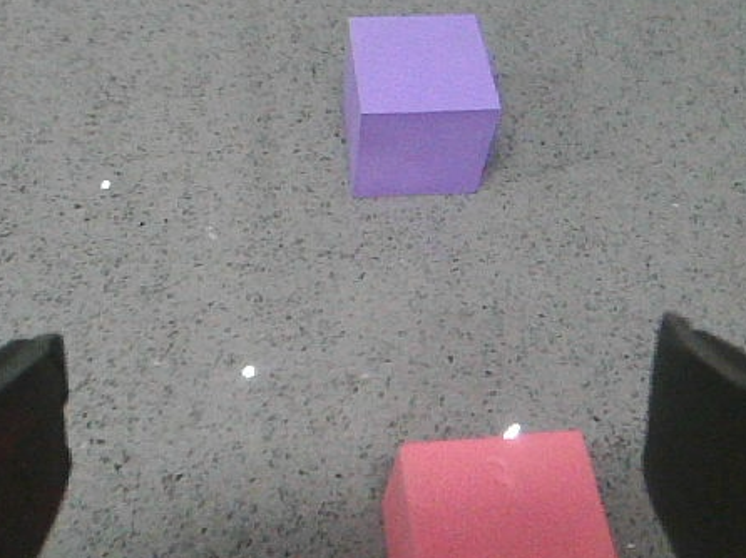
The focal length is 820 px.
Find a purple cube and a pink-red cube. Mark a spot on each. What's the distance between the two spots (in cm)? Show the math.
Purple cube: at (420, 106), depth ≈ 34.7 cm
Pink-red cube: at (505, 537), depth ≈ 24.5 cm
Difference in the image plane ≈ 14.1 cm
Depth difference = 34.7 − 24.5 = 10.2 cm
Total distance = √(difference in the image plane² + depth difference²) = √(14.1² + 10.2²) = 17.4 cm
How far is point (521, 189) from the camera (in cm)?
39.9
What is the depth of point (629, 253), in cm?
38.0
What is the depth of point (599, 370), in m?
0.342
